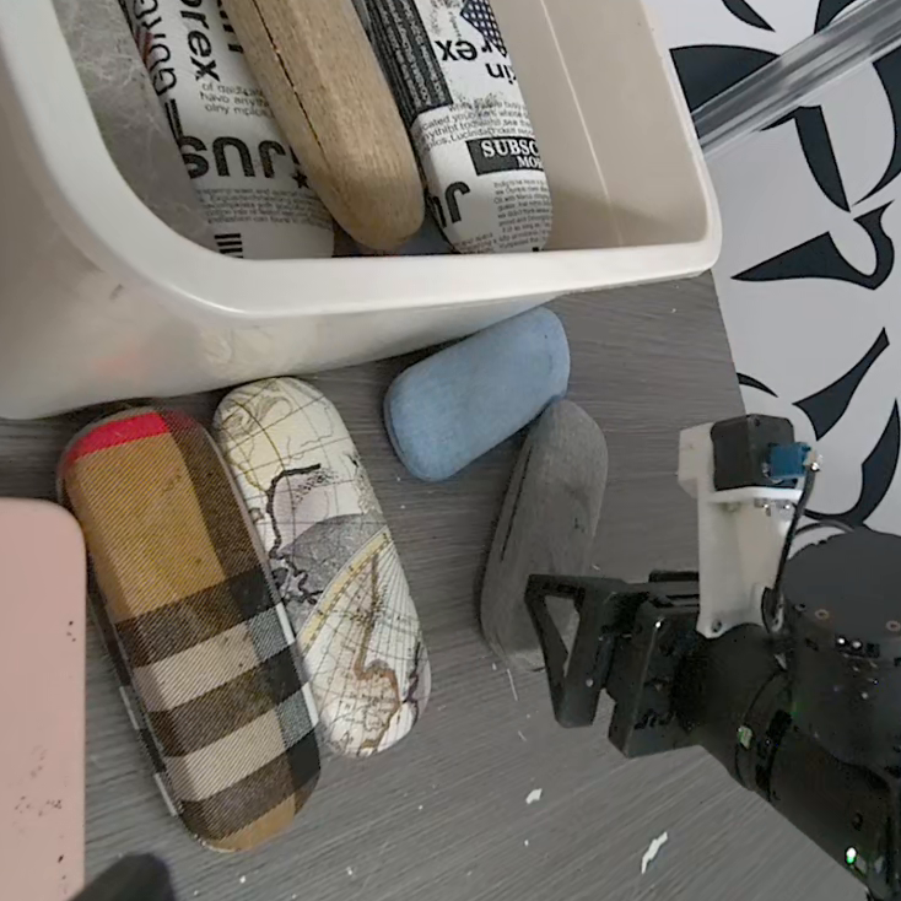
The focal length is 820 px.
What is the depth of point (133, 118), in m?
0.265
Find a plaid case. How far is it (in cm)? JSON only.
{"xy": [199, 637], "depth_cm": 29.5}
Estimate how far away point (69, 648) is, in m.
0.270
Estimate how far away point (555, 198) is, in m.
0.427
